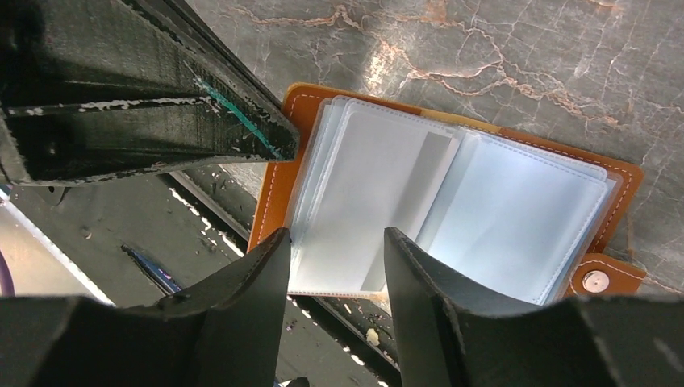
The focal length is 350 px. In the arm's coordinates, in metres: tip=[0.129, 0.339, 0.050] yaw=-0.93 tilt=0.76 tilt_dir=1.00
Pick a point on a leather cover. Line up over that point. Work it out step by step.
Leather cover: pixel (305, 96)
Going straight down, the gripper lands at: (337, 234)
Gap right in the picture ≈ -0.003 m
Gap up in the picture ≈ 0.056 m
Picture right, in the arm's axes = (cos(yaw), sin(yaw)) = (cos(-0.93), sin(-0.93)) = (0.598, -0.802)
Picture up, in the arm's axes = (-sin(yaw), cos(yaw)) = (0.802, 0.598)
Move = gap right * picture right + gap up * picture up = -0.003 * (0.598, -0.802) + 0.056 * (0.802, 0.598) = (0.043, 0.036) m
Goal = tip + move = (0.129, 0.339) + (0.043, 0.036) = (0.172, 0.375) m
Distance to move = sqrt(0.043^2 + 0.036^2) = 0.056 m
Already lined up (within 0.02 m)? 0.056 >= 0.02, so no
